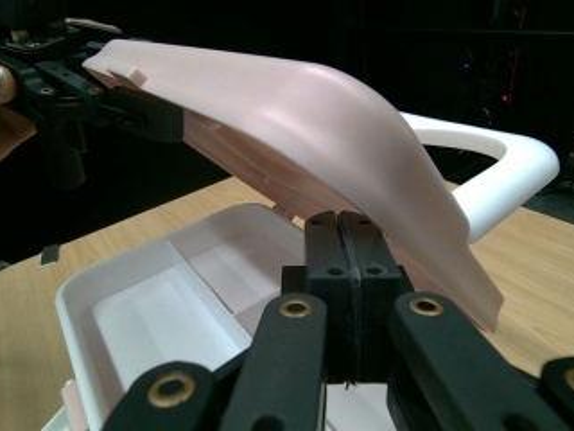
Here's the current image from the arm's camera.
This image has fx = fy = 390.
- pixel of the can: Not visible
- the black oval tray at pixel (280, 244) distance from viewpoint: Not visible
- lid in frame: YES
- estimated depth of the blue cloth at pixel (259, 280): No blue cloth in view
